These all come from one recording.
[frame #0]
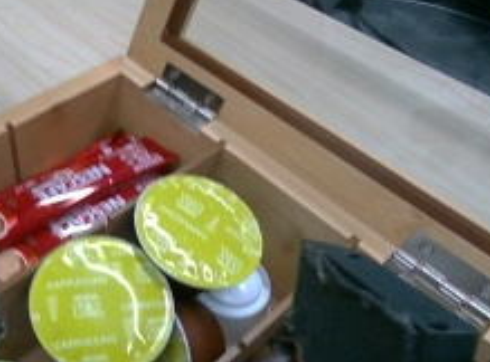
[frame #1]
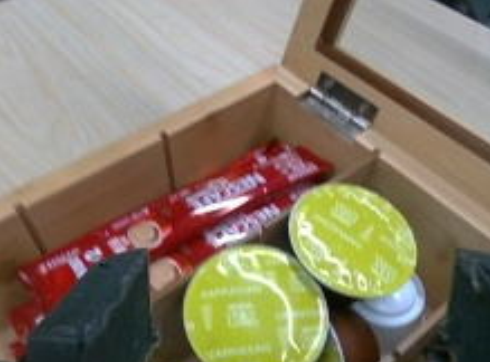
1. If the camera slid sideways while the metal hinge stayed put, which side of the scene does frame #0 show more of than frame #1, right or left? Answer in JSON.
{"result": "right"}
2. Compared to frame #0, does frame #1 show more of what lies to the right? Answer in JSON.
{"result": "no"}
